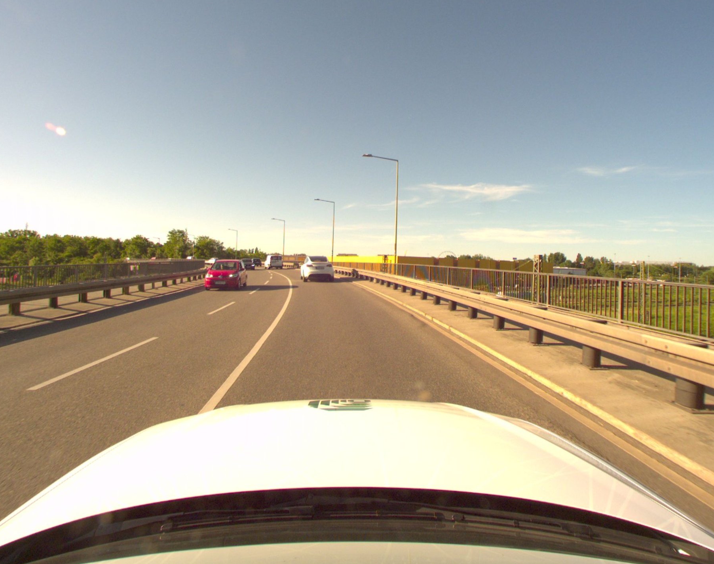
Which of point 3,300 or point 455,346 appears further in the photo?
point 3,300

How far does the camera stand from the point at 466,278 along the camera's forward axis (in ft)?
53.6

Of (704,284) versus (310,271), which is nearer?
(704,284)

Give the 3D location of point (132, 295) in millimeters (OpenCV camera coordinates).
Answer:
(-8501, 509, 14074)

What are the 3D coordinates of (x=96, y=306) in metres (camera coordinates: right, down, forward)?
(-7.95, 0.72, 11.28)

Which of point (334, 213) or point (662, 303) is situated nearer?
point (662, 303)

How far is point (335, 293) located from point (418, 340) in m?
8.78

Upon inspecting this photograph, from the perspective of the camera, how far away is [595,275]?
9.03 m

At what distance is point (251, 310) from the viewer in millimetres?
10822

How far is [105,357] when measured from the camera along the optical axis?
576 centimetres

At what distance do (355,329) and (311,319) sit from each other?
1.75 metres

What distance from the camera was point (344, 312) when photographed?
10.5 meters

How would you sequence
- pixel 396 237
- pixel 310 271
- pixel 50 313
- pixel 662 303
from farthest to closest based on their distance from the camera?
1. pixel 396 237
2. pixel 310 271
3. pixel 50 313
4. pixel 662 303

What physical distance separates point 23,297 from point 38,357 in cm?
482

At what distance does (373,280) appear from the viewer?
2231cm

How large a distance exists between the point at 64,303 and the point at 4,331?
3.83 meters

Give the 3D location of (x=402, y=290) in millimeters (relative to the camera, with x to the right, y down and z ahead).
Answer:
(1773, 311, 15600)

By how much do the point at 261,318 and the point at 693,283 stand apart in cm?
845

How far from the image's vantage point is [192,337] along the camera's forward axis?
7.22 m

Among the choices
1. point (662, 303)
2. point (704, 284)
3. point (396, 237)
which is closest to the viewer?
point (704, 284)

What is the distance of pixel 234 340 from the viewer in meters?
6.88

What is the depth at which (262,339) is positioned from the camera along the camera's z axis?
273 inches

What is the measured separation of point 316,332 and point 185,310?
5.18 meters
